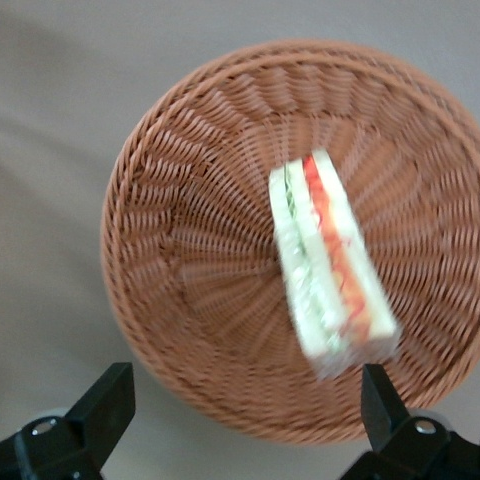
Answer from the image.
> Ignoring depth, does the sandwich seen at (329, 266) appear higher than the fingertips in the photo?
yes
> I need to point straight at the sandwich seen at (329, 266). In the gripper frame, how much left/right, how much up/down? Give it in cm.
right by 4.1, then up by 3.0
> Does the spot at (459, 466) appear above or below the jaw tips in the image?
below
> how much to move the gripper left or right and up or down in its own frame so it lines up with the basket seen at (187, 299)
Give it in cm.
left by 6.6, then down by 2.2
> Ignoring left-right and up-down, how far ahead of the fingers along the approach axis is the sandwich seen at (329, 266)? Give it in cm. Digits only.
6.5
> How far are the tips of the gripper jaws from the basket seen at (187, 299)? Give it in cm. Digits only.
18.3
